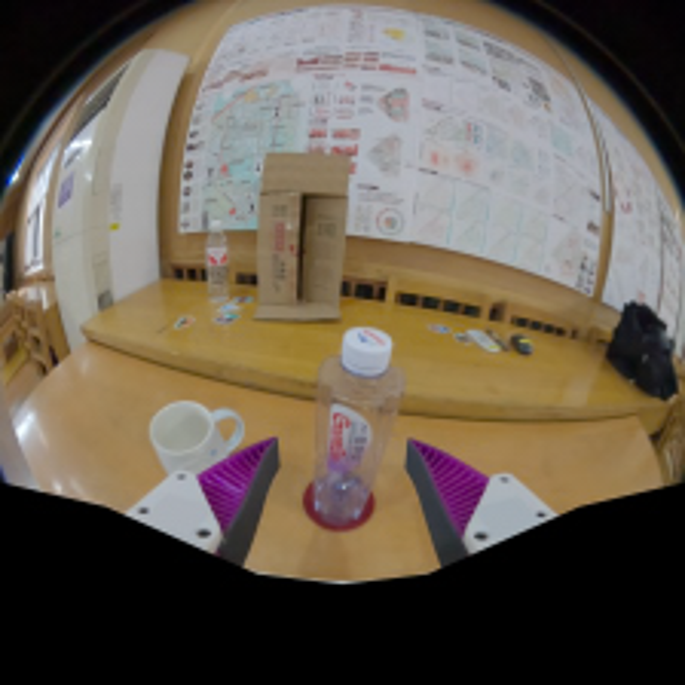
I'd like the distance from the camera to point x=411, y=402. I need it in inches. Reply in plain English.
The range from the camera to point x=411, y=402 is 17.0 inches.
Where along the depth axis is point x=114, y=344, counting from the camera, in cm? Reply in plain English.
Point x=114, y=344 lies at roughly 48.3 centimeters from the camera.
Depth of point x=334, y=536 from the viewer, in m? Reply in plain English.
The camera sees point x=334, y=536 at a depth of 0.245 meters.
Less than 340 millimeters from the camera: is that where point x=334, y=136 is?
no
